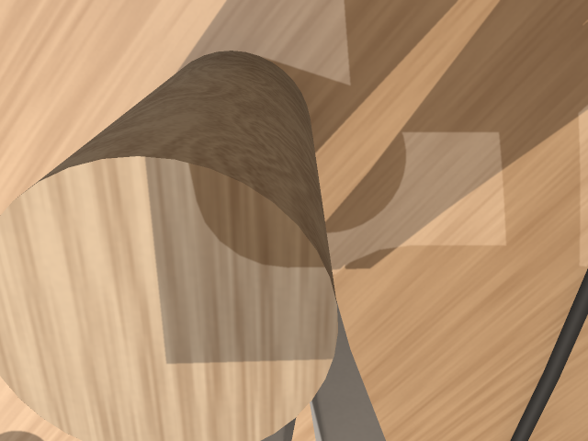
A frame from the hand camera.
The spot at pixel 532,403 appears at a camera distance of 13.7 centimeters.
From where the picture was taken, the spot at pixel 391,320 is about 12.9 centimeters away.
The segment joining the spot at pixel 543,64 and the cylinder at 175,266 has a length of 9.2 centimeters.
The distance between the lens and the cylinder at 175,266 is 4.4 centimeters.
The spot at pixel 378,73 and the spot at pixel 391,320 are 5.9 centimeters apart.
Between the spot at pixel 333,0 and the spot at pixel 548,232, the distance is 7.0 centimeters.
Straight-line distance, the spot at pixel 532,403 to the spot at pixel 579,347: 1.9 centimeters.
